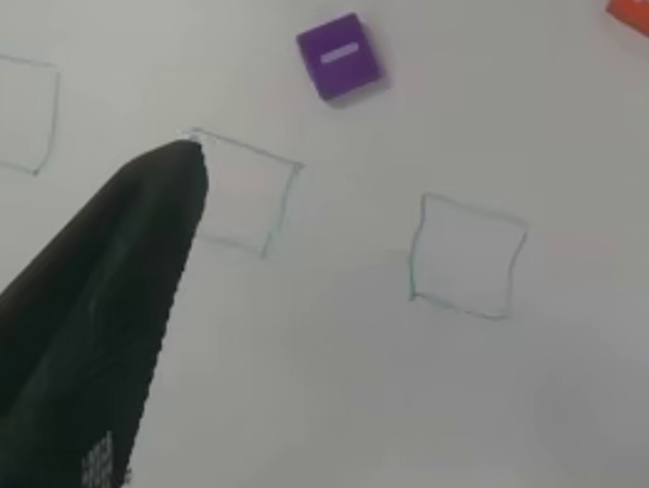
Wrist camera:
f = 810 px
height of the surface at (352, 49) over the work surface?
approx. 16 mm
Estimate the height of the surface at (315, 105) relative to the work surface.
approx. 0 mm
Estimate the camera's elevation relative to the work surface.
approx. 378 mm
